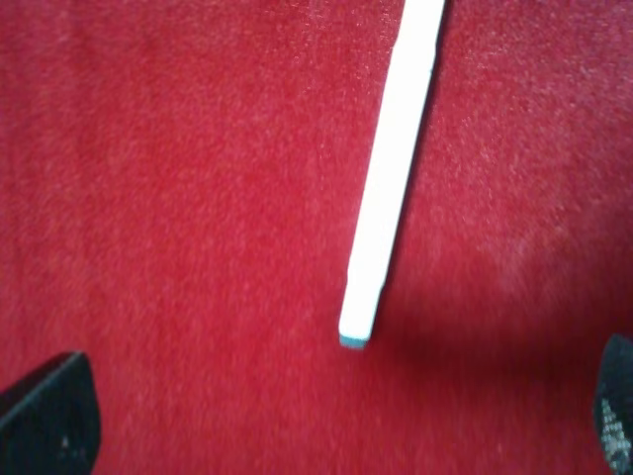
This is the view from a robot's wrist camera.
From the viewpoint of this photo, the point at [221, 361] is 28.0 centimetres away.
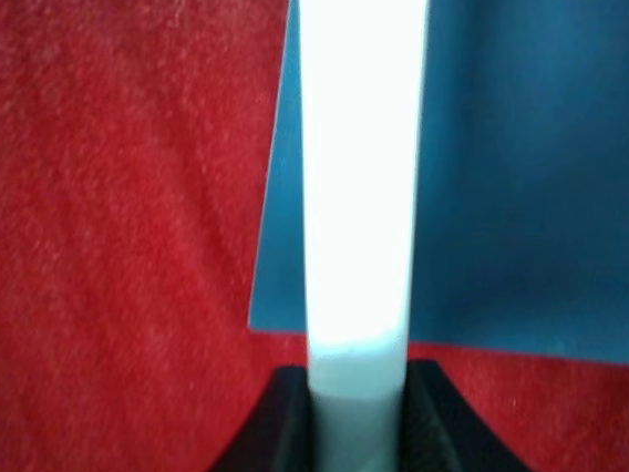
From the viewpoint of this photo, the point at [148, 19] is 19.2 centimetres away.
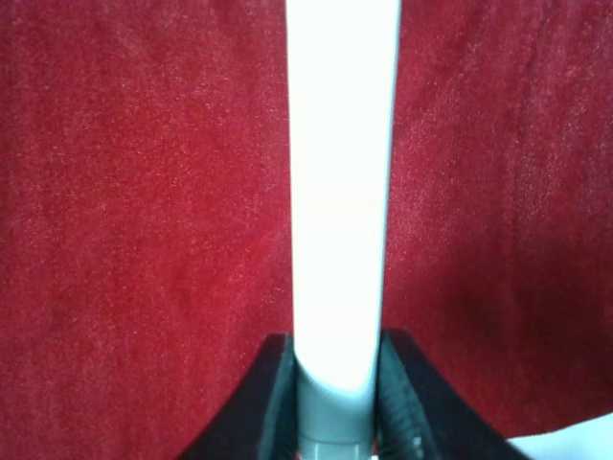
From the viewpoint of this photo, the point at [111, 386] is 31.0 centimetres away.
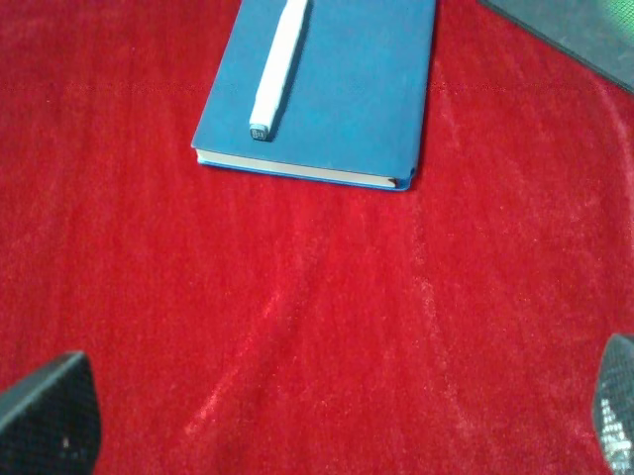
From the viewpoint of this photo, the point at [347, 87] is 45.1 centimetres away.
